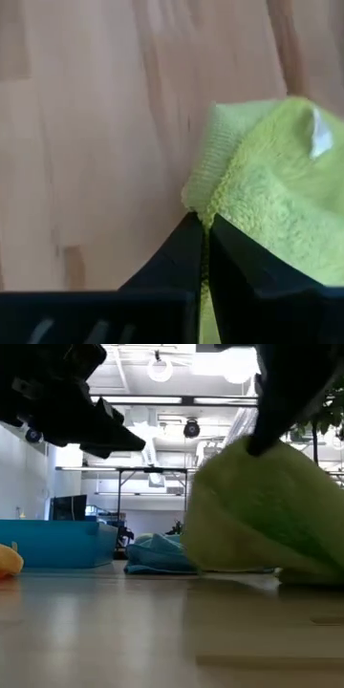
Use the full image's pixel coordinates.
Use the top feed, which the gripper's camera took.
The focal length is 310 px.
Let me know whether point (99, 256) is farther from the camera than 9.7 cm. yes
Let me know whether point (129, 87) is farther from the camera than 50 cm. no
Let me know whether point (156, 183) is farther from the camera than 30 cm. no
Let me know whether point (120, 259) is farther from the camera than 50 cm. no
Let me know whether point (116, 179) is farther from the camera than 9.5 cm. yes
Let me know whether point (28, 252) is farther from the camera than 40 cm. no
